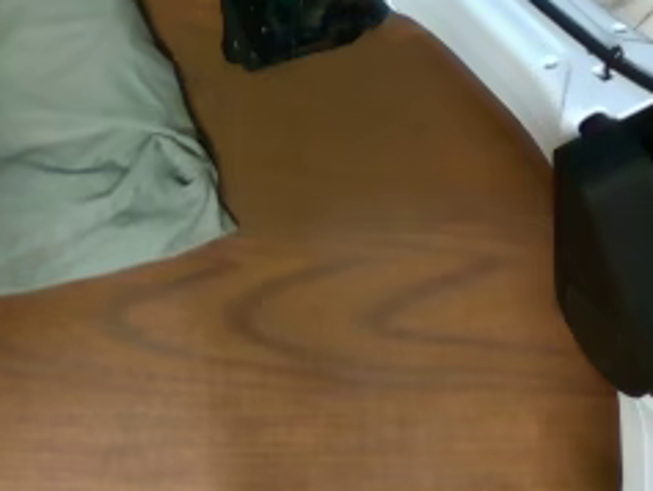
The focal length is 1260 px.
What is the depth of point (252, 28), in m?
0.80
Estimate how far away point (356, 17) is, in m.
0.83
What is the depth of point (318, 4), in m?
0.77
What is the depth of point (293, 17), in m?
0.79
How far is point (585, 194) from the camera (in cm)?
49.0
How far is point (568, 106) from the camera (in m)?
0.52
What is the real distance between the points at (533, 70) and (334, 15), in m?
0.24
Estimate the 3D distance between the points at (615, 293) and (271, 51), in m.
0.34
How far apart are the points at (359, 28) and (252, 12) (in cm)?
7.5
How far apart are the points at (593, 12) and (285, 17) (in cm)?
27.3
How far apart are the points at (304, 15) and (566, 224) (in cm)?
29.6
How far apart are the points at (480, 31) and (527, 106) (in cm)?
4.1
